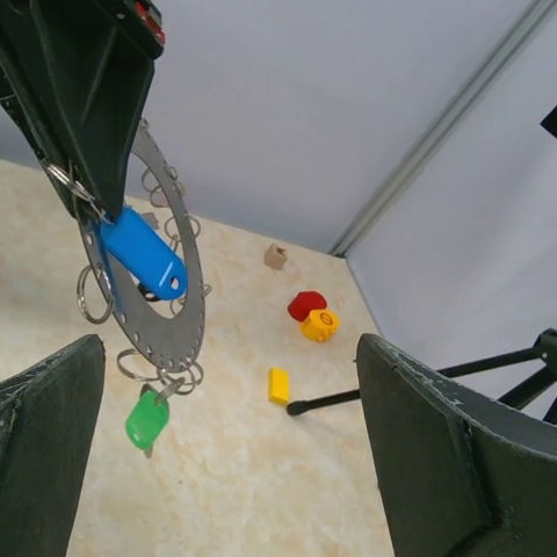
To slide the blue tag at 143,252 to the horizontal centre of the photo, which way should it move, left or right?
right
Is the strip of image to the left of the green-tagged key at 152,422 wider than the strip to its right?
no
